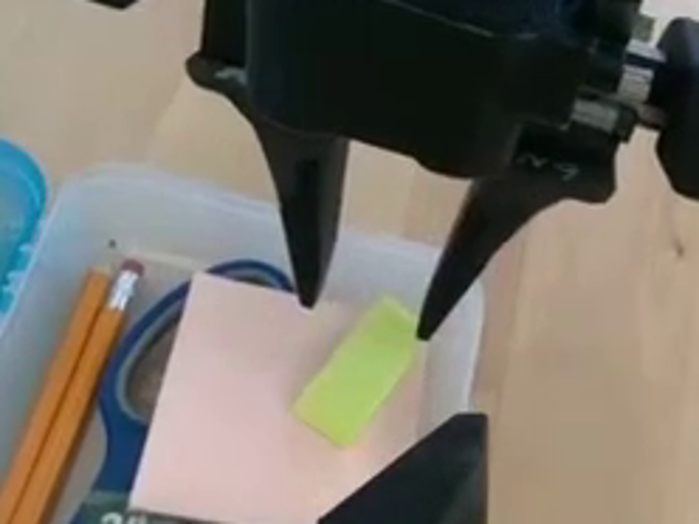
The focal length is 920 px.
**Question:** Could you tell me how far apart the surface at column 269, row 161 and the surface at column 511, row 173 really are? [inches]
**Answer:** 2.5

**Question:** Work out how far the surface at column 474, row 91 is from the surface at column 94, row 294. [inches]
**Answer:** 7.4

**Question:** Let me know the depth of the surface at column 94, row 294. [inches]
**Answer:** 12.1

